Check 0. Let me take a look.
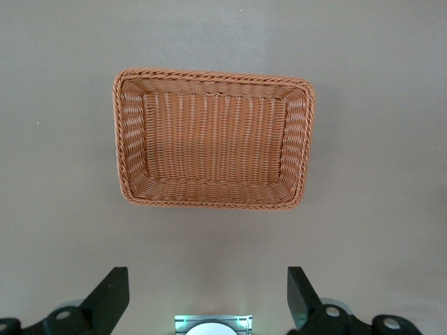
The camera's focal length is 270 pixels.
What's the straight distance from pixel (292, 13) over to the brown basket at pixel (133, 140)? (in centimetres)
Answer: 36.7
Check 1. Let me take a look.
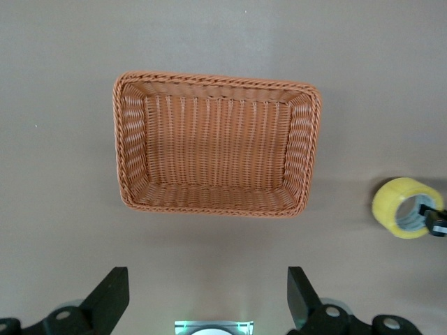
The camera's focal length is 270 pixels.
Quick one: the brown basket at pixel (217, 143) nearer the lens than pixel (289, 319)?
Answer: Yes
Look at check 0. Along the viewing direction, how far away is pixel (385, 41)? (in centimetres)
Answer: 49.7
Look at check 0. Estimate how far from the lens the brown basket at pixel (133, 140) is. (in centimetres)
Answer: 49.9
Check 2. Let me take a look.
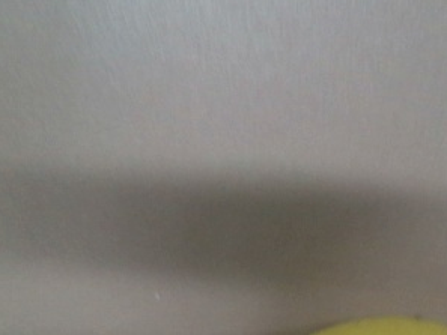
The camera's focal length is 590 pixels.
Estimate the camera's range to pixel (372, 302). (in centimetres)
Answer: 18.8
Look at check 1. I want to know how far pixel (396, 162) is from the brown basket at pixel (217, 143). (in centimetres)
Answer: 37.1
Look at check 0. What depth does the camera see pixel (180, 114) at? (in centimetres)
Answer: 51.8
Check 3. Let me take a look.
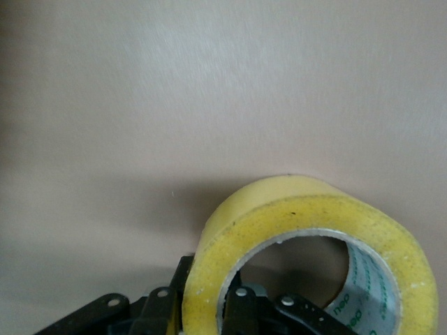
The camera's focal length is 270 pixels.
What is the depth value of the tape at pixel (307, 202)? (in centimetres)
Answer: 10.8
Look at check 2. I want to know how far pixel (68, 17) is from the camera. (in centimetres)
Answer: 17.9
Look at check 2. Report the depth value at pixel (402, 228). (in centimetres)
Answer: 18.5
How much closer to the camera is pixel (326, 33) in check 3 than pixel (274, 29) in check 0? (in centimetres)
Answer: 34.2
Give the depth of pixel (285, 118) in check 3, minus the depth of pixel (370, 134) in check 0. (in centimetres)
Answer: -39.6
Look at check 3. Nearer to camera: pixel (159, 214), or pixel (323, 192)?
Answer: pixel (323, 192)
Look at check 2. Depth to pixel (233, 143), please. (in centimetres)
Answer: 18.3
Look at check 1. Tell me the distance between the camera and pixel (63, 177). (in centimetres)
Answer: 53.5
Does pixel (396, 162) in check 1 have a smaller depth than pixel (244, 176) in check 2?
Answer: No
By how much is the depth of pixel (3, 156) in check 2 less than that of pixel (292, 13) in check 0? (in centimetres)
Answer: 29.5
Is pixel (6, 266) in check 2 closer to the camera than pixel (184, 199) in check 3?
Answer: No
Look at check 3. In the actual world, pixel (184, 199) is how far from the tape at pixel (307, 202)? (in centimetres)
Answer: 7.5
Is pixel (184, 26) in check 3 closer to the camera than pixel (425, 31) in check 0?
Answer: Yes
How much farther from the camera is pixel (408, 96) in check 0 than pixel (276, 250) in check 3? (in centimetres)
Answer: 36.8
